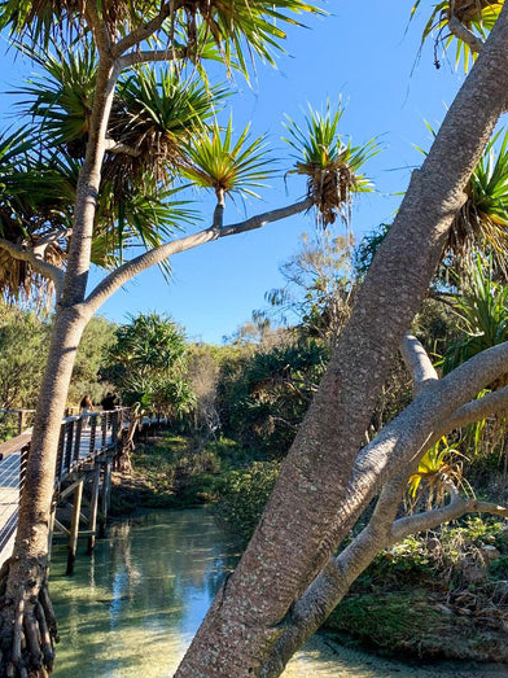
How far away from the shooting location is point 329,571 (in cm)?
237

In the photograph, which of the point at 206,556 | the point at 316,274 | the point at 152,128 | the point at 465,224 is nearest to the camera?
the point at 465,224

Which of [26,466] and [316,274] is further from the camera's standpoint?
[316,274]

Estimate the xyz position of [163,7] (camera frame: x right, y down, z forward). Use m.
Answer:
(-0.64, -2.37, 4.44)

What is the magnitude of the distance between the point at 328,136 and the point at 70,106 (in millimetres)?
2406

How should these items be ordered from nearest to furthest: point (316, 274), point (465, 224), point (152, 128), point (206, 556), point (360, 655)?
point (465, 224) → point (152, 128) → point (360, 655) → point (206, 556) → point (316, 274)

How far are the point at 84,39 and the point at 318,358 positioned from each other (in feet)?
39.1

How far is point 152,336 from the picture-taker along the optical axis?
21.9 m

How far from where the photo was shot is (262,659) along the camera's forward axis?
163cm

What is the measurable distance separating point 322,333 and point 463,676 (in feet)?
28.7

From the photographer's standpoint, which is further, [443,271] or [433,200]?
[443,271]

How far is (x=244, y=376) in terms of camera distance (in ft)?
67.6

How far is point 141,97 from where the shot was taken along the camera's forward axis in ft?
18.8

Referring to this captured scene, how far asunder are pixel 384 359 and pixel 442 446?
3.27 meters

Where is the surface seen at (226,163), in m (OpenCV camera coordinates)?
(-0.27, -1.72, 6.08)

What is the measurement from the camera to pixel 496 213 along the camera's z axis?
3.70 m

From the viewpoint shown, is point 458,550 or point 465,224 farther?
point 458,550

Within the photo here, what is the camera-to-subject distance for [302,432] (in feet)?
5.61

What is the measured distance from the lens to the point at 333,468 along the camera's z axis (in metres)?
1.65

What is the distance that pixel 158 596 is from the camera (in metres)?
9.74

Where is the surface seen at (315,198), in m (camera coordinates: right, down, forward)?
(0.62, -1.41, 6.21)

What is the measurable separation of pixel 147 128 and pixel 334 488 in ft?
16.2

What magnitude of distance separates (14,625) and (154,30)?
4.29 metres
